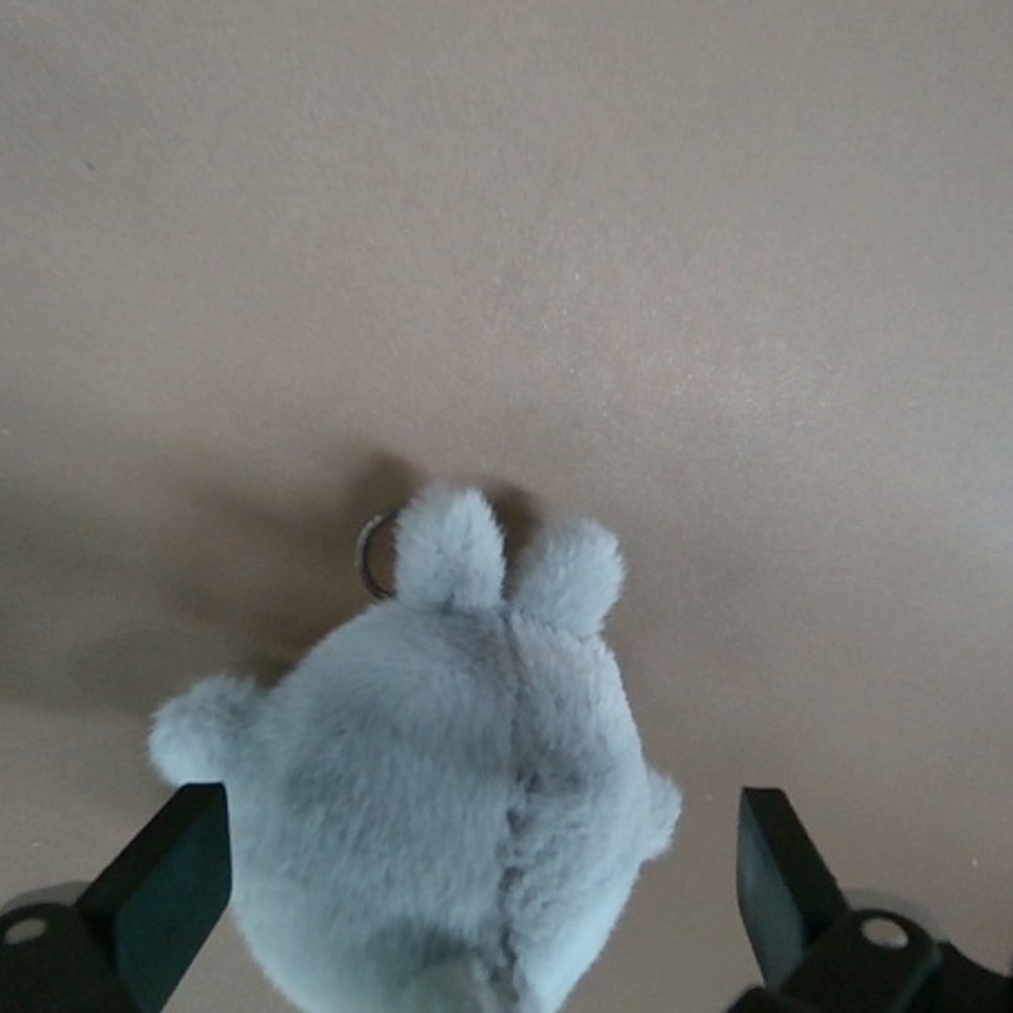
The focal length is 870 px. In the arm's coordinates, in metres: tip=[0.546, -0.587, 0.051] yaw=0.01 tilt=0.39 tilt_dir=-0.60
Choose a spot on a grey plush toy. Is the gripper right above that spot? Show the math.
Grey plush toy: pixel (445, 790)
Where the gripper would land: (483, 836)
Offset right in the picture ≈ -0.008 m
Offset up in the picture ≈ 0.015 m
Picture right, in the arm's axes = (cos(yaw), sin(yaw)) = (cos(0.01), sin(0.01)) = (1.000, 0.010)
Picture up, in the arm's axes = (-sin(yaw), cos(yaw)) = (-0.010, 1.000)
Move = offset right · picture right + offset up · picture up = -0.008 · (1.000, 0.010) + 0.015 · (-0.010, 1.000) = (-0.008, 0.015) m
New position = tip + move = (0.546, -0.587) + (-0.008, 0.015) = (0.538, -0.572) m
Length of the move = √((-0.008)² + 0.015²) = 0.017 m
Lined up (within 0.02 m)? 0.017 < 0.02, so yes
